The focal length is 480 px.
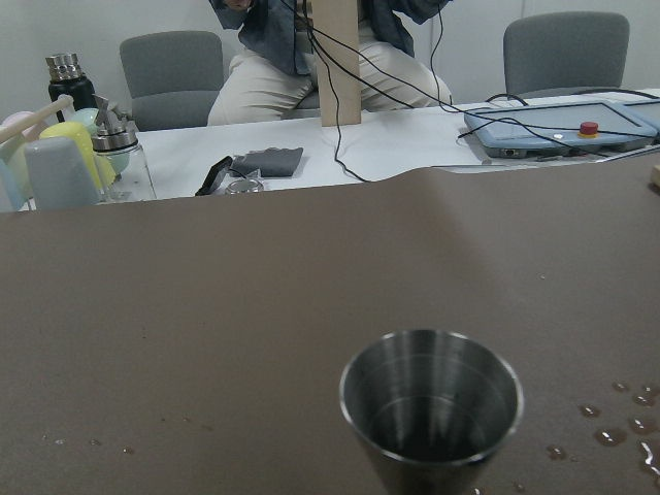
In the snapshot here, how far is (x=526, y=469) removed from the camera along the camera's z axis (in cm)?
22.9

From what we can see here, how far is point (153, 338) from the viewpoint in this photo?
333 millimetres

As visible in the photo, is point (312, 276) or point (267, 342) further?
point (312, 276)

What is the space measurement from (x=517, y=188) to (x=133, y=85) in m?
1.993

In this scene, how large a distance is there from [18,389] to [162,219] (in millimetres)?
234

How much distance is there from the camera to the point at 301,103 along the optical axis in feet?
4.644

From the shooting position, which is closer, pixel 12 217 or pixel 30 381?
pixel 30 381

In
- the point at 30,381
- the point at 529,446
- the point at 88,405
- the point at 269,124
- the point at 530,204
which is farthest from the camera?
the point at 269,124

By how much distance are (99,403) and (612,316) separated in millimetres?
330

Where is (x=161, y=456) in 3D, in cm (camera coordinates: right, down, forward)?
(-8.8, 10.8, 25.0)

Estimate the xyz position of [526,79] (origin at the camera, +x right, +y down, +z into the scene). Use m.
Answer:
(0.680, -0.592, 1.665)

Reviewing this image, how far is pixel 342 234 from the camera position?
0.442 metres

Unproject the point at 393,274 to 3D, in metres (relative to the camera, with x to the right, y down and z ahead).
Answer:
(0.050, 0.019, 0.380)

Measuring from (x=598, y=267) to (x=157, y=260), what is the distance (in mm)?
364

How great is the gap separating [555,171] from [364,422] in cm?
47.2

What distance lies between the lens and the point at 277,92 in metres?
1.321

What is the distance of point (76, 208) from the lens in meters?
0.539

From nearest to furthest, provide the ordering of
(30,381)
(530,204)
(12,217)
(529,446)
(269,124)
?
(529,446), (30,381), (530,204), (12,217), (269,124)

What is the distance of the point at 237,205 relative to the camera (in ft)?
1.685

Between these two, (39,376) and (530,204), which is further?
(530,204)

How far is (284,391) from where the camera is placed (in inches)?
11.13

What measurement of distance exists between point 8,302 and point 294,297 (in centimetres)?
23.3

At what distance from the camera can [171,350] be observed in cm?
32.1
